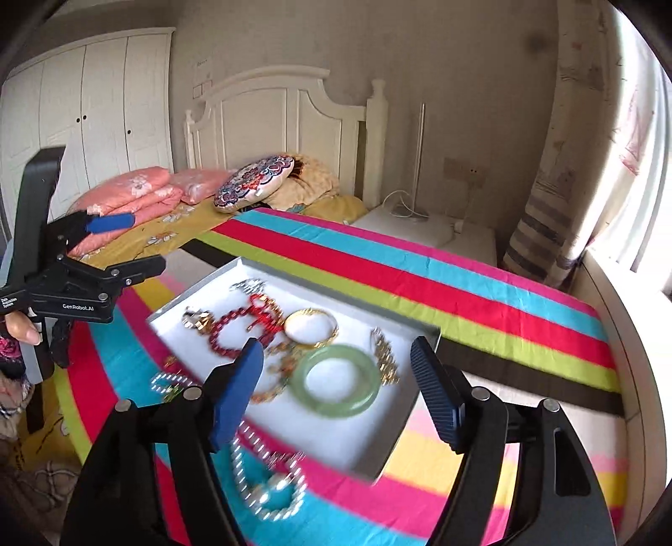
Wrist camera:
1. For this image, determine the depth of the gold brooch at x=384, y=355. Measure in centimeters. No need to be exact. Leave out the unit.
25
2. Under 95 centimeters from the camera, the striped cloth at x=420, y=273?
Yes
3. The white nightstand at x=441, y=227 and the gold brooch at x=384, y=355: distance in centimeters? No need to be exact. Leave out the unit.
78
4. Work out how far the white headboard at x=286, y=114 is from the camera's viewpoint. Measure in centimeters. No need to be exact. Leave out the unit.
110
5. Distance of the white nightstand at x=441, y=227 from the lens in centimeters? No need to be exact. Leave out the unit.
91
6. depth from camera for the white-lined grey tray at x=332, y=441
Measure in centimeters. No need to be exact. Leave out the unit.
18
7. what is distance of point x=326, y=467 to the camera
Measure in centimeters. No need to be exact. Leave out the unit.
16
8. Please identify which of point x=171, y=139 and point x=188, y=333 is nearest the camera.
point x=188, y=333
